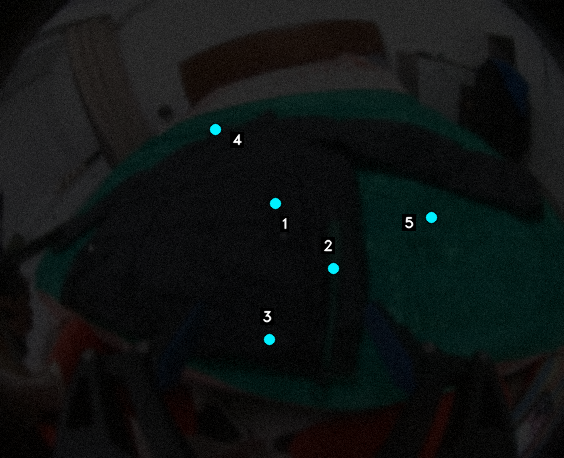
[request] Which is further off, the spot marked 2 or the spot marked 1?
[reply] the spot marked 1
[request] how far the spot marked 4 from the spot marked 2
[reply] 58.3cm
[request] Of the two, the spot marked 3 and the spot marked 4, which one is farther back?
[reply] the spot marked 4
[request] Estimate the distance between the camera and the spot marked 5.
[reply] 23.0cm
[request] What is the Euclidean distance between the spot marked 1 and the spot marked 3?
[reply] 13.5cm
